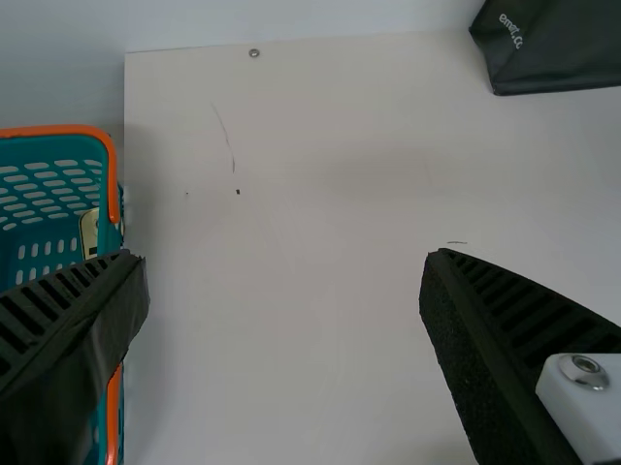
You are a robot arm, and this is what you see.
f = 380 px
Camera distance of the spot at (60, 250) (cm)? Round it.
Somewhere near 54 centimeters.
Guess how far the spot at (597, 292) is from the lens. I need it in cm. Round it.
Close to 42 centimeters.
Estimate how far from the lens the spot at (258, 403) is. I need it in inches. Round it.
It's roughly 14 inches from the lens.
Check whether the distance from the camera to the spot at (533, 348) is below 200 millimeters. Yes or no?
Yes.
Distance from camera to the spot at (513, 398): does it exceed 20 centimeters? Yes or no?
No.
